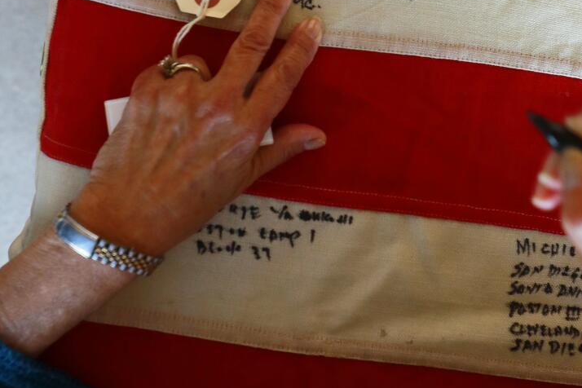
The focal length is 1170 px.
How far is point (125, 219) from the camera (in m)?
0.546
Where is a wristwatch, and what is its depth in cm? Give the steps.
Position in the image: (103, 247)
Edges: (55, 224), (153, 271)
Apparent size = √((153 − 55)² + (271 − 224)²) = 109 px
Actual size ≈ 5.0 cm
Depth = focal length × actual size / apparent size = 1170 × 5.0 / 109 = 53.7 cm
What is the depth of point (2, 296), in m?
0.544
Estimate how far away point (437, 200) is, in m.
0.588
